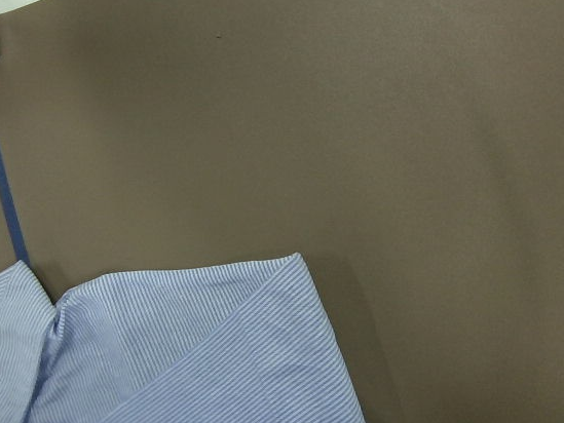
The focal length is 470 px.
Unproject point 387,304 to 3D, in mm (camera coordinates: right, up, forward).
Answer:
(61, -54, 274)

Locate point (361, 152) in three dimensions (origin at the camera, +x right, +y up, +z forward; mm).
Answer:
(47, 35, 282)

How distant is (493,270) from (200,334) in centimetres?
17.7

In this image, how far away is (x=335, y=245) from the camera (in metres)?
0.282

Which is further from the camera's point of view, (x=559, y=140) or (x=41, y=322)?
(x=41, y=322)

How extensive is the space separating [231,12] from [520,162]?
0.196 metres

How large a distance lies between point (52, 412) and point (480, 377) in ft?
0.907

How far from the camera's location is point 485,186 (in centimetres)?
26.6

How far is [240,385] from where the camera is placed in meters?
0.289

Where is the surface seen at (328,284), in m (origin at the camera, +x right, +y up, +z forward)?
(0.028, -0.044, 0.283)

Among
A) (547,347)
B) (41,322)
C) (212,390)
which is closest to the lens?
(547,347)

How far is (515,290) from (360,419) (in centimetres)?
11.2

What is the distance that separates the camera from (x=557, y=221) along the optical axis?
25.7cm

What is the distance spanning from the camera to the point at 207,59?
30.7 centimetres

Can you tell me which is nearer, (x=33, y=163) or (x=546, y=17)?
(x=546, y=17)

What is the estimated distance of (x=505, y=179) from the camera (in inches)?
10.37

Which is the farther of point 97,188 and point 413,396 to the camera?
point 97,188

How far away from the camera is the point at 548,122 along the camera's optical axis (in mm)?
260

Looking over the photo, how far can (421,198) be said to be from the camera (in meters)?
0.273

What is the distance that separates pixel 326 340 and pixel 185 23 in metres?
0.220

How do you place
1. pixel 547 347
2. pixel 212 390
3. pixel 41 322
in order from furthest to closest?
pixel 41 322 → pixel 212 390 → pixel 547 347

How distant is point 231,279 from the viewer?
0.965 feet

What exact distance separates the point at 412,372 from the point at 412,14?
206 mm
